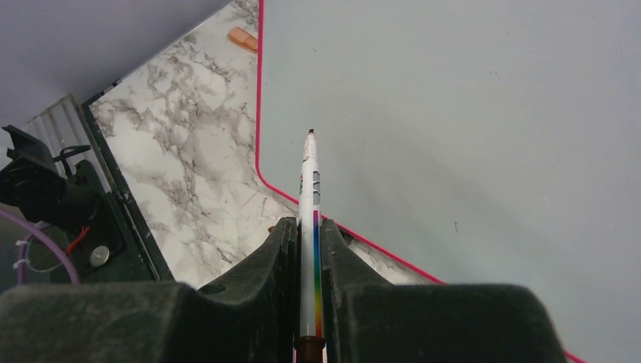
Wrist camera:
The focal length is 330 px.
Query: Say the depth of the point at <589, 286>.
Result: 23.9 centimetres
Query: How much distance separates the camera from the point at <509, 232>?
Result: 25.1 centimetres
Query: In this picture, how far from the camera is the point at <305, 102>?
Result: 28.4 centimetres
